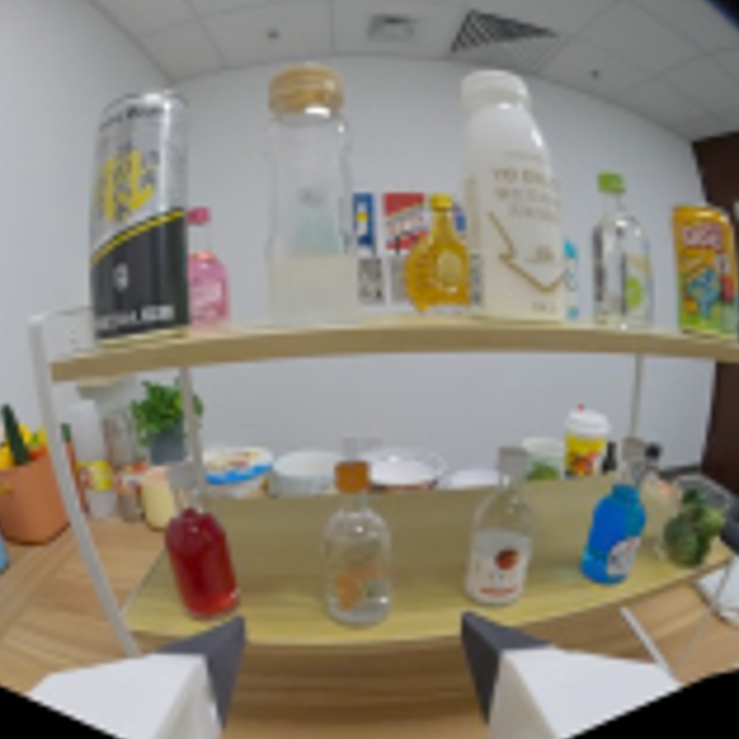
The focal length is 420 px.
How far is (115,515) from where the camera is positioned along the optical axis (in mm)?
620

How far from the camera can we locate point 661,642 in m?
0.288

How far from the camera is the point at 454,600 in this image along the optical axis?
227mm

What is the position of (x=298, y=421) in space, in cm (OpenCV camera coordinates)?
(-36.3, 26.3, 208.5)

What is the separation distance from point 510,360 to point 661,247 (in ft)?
4.526

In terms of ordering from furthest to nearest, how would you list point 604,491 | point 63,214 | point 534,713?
point 63,214 > point 604,491 > point 534,713

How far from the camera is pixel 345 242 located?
0.190 metres

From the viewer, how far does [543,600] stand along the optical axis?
216 millimetres

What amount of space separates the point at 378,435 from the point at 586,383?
48.66 inches

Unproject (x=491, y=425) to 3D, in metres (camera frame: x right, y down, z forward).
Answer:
(0.667, 0.293, 2.152)

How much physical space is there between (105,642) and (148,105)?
1.686 feet

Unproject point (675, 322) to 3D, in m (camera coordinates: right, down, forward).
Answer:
(2.007, -0.392, 2.123)

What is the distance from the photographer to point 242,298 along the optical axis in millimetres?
1967

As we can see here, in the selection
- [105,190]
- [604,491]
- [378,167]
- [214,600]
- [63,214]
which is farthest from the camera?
[378,167]

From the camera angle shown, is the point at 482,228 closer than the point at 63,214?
Yes

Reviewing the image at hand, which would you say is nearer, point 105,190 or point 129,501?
point 105,190

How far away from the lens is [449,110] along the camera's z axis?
188.3 cm

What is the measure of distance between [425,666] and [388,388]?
1773 millimetres

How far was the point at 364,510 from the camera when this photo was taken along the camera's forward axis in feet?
0.683

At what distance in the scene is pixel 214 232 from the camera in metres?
1.911

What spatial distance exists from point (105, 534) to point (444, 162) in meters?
2.109

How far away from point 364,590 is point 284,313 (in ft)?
0.497

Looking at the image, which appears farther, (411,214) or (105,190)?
(411,214)
